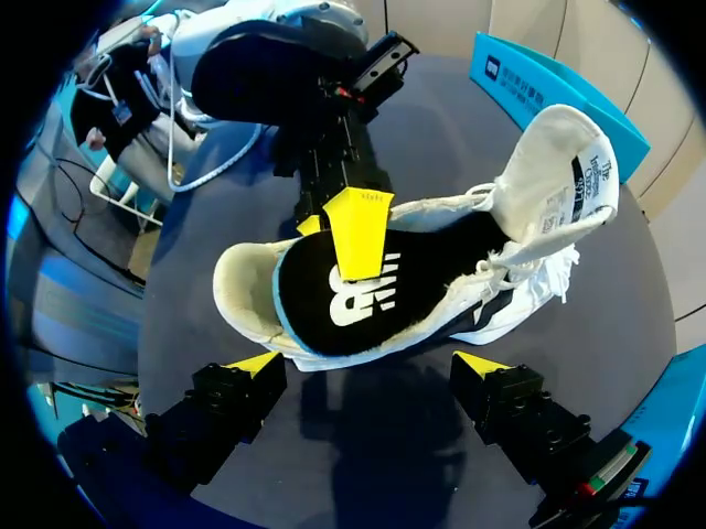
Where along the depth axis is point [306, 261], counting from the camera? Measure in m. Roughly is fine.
Point [306, 261] sits about 0.10 m away.
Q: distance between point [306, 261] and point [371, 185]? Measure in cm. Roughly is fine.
Approximately 4 cm.
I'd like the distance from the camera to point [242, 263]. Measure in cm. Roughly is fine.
Close to 10 cm.
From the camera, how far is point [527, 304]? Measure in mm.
Maybe 146 mm.
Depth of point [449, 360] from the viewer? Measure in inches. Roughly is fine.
7 in or so.
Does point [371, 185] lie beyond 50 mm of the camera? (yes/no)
yes
